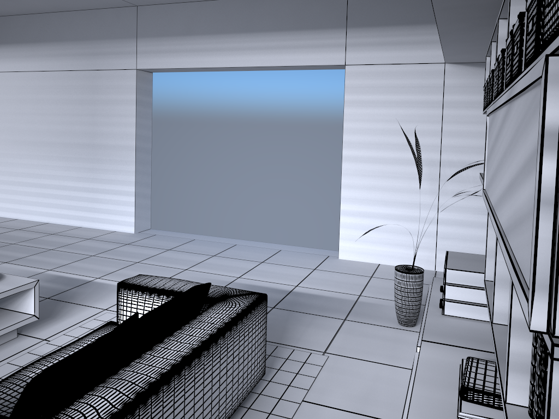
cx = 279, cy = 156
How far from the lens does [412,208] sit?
17.2ft

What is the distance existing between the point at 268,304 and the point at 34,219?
15.6 ft

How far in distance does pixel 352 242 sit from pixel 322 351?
7.72 feet

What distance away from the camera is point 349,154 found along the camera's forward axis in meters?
5.46

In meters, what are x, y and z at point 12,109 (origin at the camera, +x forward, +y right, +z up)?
(7.24, -4.02, 0.70)

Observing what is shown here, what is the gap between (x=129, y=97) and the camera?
6484 mm

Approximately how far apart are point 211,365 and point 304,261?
132 inches

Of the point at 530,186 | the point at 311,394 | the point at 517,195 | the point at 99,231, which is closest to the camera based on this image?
the point at 530,186

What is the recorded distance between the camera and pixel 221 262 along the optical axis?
208 inches

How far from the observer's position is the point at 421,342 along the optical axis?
2.38m

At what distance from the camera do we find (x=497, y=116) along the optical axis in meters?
1.71

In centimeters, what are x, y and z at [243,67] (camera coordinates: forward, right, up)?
(595, -45, 109)

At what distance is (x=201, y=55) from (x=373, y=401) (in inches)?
180

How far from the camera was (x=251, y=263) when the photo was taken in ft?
17.3

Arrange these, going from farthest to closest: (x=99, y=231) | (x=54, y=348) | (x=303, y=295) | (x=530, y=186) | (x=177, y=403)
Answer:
(x=99, y=231) → (x=303, y=295) → (x=54, y=348) → (x=177, y=403) → (x=530, y=186)

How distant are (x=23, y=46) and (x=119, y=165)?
2.42 m

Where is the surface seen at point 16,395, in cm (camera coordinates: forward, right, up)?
(208, -113, -104)

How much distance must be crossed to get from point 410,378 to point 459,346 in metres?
0.38

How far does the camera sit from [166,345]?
2.06m

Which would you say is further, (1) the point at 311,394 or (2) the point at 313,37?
(2) the point at 313,37

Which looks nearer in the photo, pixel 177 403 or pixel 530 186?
pixel 530 186

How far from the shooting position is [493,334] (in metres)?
1.65

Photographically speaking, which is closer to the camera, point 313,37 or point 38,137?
point 313,37
